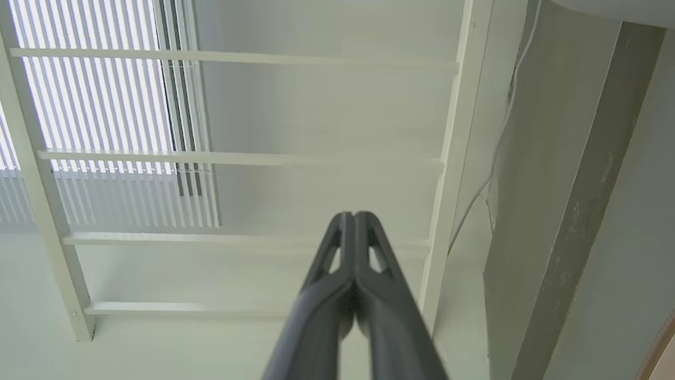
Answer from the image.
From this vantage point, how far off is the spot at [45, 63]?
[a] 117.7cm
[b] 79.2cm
b
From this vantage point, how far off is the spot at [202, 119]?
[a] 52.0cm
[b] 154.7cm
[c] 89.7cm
c
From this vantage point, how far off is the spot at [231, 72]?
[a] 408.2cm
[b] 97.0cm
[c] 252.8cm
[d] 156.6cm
b
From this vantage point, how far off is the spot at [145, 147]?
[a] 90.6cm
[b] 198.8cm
a
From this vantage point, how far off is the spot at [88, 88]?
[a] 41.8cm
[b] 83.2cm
b
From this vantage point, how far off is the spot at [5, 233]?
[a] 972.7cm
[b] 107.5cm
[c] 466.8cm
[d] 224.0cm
b
